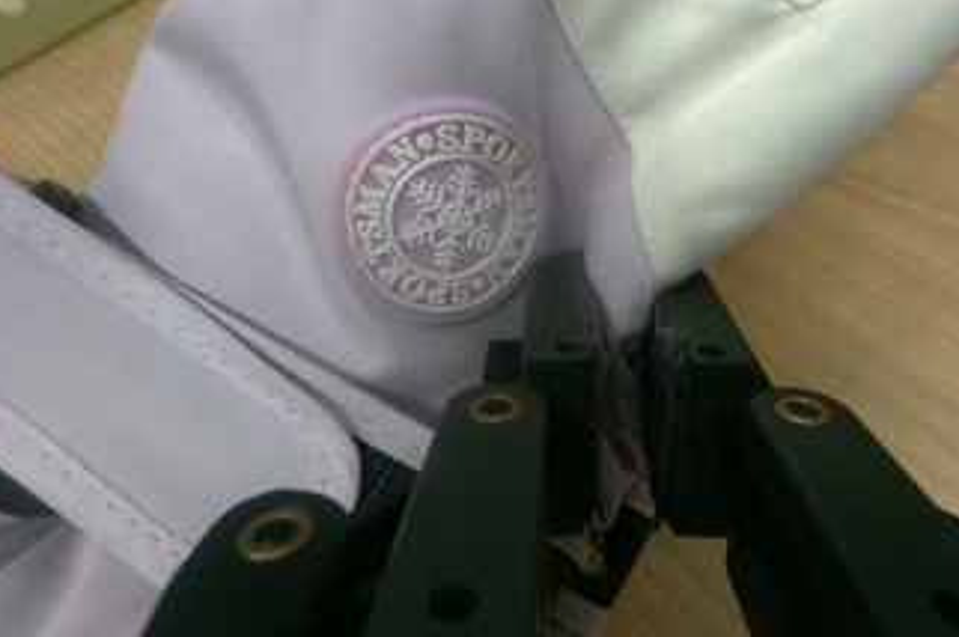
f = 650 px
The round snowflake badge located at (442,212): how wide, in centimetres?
2.8 centimetres
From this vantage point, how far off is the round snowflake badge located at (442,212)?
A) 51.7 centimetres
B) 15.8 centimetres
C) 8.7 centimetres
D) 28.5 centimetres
C
